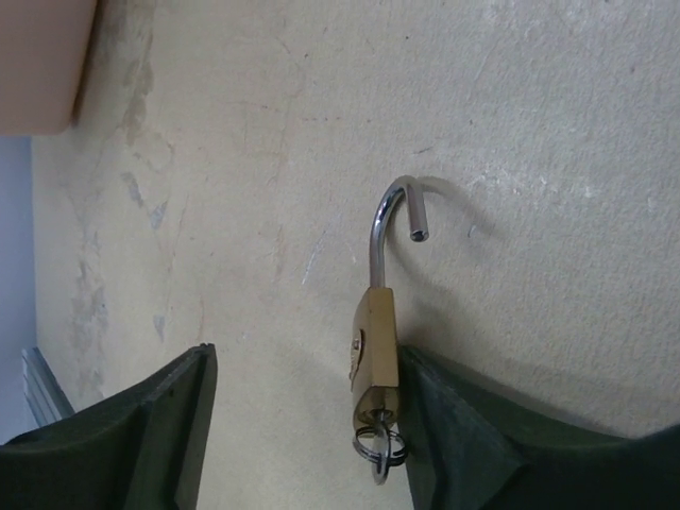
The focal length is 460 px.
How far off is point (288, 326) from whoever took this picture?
19.7 cm
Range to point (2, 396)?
57.6 cm
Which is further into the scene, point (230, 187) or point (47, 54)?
Point (47, 54)
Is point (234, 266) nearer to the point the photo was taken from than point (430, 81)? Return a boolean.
False
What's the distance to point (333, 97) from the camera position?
16.8 cm
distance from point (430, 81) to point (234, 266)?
12.8 cm
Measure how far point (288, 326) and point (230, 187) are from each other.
7.4 cm
